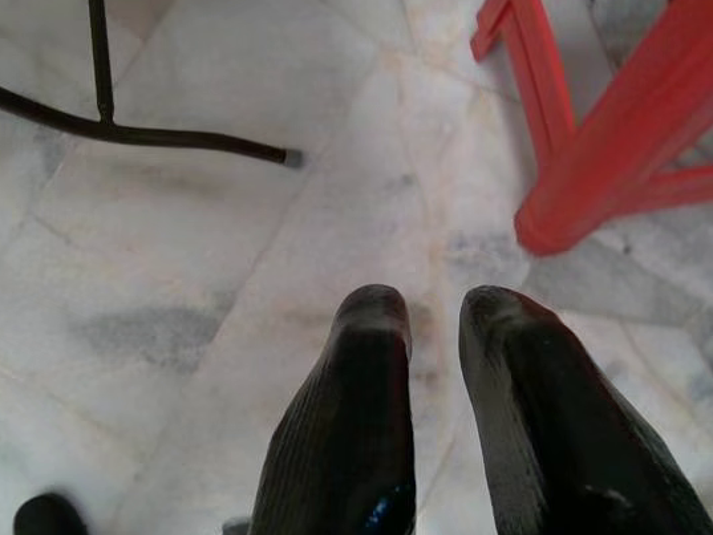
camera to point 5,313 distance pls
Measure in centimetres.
70.4 cm.

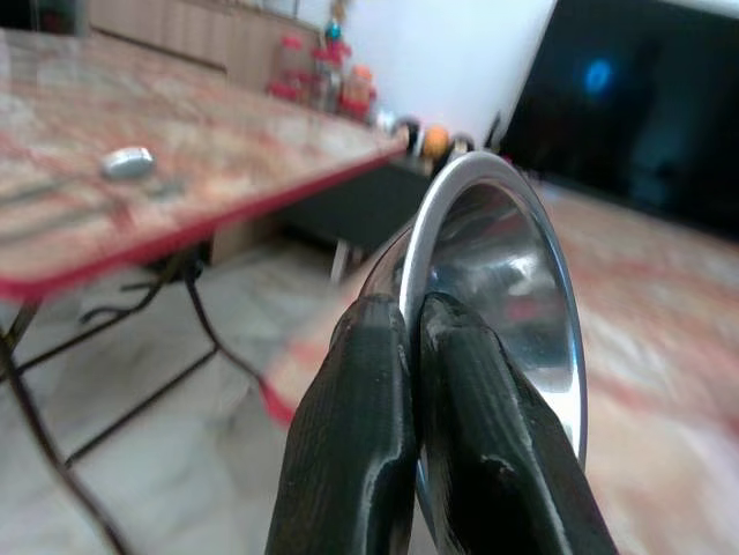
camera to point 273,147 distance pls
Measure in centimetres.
69.1 cm.

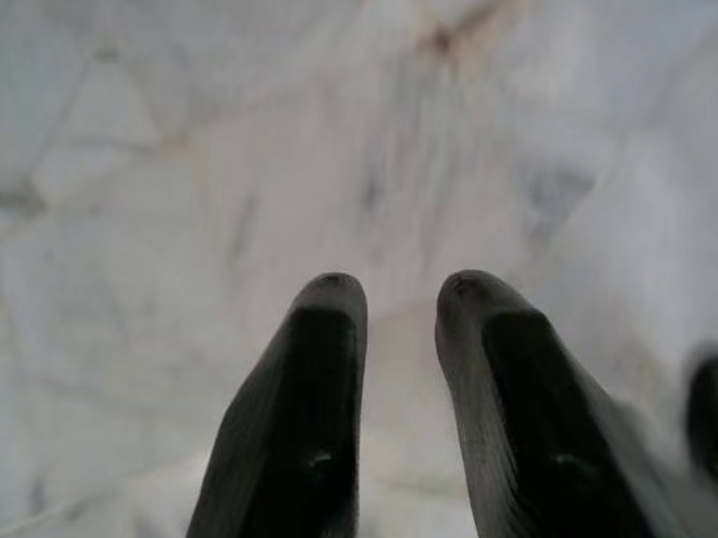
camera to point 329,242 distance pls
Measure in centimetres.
69.4 cm.

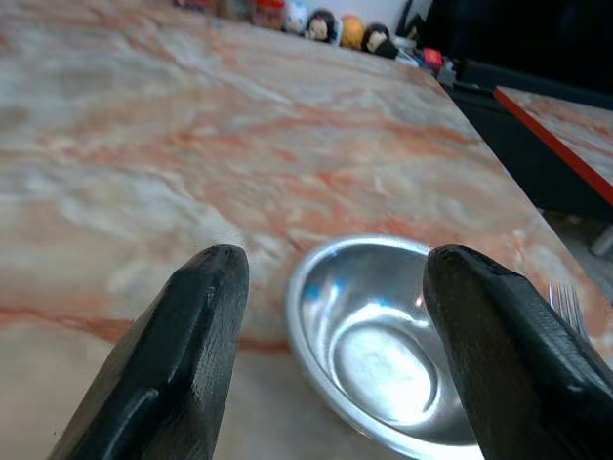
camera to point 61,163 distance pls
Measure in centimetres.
29.5 cm.

